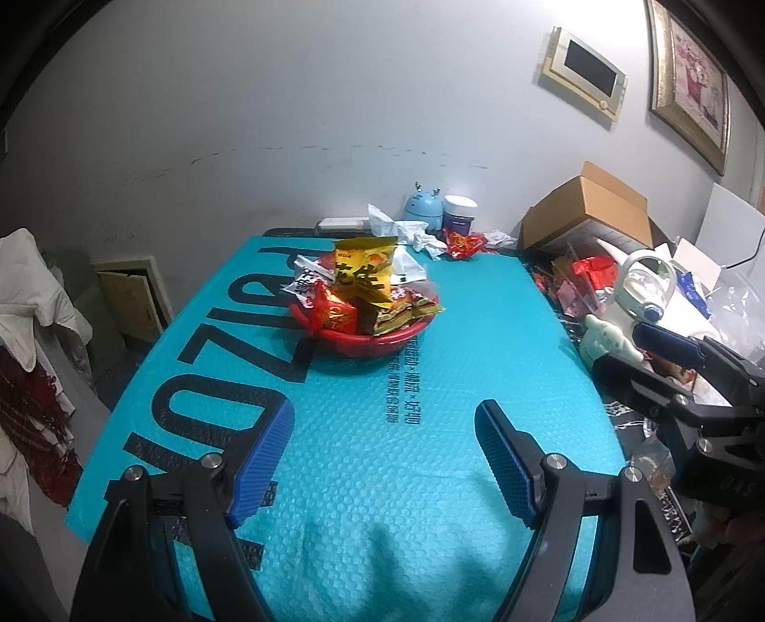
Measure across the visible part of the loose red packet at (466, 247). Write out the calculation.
True size ≈ 7.2 cm
Opposite edges: (446, 245), (483, 249)
Size in the image = √((483 − 446)² + (249 − 245)²) = 37 px
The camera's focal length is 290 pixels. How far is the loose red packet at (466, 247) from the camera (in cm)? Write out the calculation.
Distance from the camera = focal length × true size / size in the image = 290 × 7.2 / 37 = 56.4 cm
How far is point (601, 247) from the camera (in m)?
0.436
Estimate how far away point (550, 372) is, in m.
0.335
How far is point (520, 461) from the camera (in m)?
0.073
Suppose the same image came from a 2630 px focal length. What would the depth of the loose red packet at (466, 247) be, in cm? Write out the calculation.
Distance from the camera = focal length × true size / size in the image = 2630 × 7.2 / 37 = 511.8 cm
